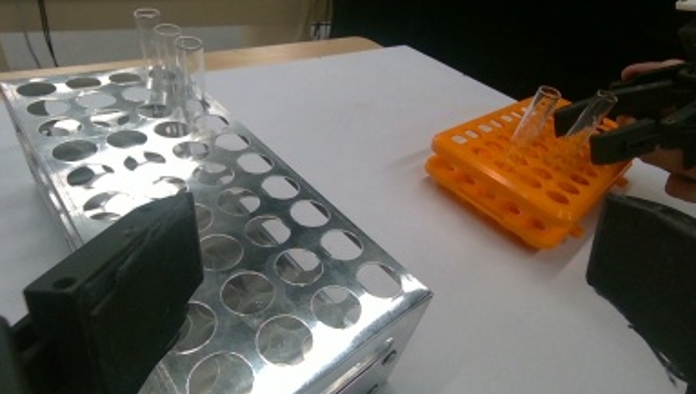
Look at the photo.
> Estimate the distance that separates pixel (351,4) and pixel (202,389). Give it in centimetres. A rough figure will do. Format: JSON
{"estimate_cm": 150}
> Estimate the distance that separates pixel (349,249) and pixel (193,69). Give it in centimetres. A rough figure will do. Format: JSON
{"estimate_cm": 14}
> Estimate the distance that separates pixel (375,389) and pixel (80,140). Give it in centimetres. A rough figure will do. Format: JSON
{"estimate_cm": 19}
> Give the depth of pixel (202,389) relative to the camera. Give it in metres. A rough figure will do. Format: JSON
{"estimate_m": 0.12}
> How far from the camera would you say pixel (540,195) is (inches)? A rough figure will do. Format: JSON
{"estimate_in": 11}
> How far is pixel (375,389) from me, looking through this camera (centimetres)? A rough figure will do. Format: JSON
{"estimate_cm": 19}
